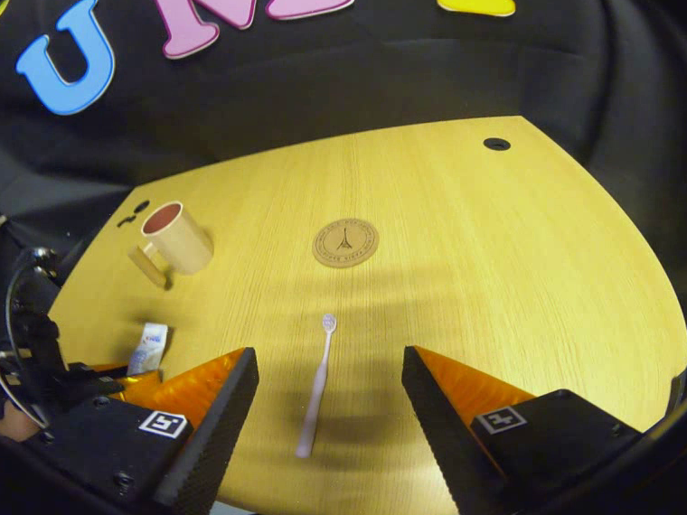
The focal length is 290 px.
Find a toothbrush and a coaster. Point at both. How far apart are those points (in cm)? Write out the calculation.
Toothbrush: pixel (317, 387), depth: about 24.4 cm
Coaster: pixel (344, 242), depth: about 39.0 cm
Offset in the image plane: about 15.8 cm
Depth offset = 39.0 - 24.4 = 14.6 cm
Straight-line distance = sqrt(offset in the image plane^2 + depth offset^2) = sqrt(15.8^2 + 14.6^2) = 21.5 cm
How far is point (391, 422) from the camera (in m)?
0.20
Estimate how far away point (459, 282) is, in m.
0.30
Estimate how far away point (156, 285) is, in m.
0.38
